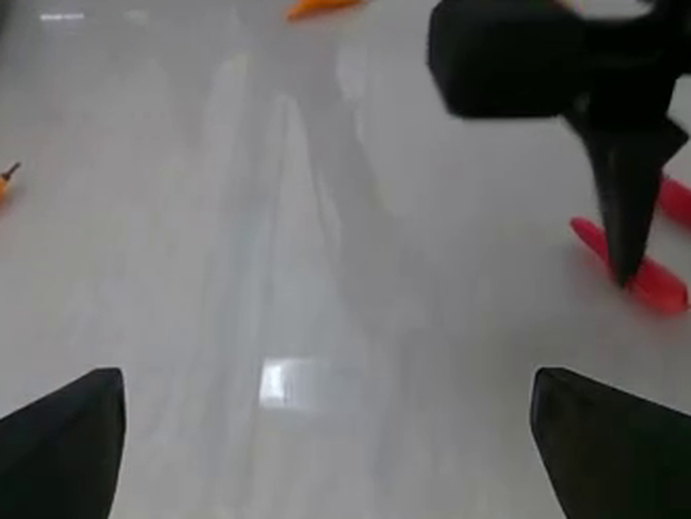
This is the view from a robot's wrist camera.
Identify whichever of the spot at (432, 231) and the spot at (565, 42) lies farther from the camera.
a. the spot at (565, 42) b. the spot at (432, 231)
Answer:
b
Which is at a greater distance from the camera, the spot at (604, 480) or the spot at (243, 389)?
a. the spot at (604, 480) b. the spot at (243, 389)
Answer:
b
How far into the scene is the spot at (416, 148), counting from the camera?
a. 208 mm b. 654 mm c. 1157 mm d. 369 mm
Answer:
d
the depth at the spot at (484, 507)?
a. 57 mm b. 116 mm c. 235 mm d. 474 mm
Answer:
c
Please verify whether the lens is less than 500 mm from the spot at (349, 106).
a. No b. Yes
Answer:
b
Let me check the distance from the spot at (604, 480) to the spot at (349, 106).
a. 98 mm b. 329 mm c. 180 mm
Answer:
b
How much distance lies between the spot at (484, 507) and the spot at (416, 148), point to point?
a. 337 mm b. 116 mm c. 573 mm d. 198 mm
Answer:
d
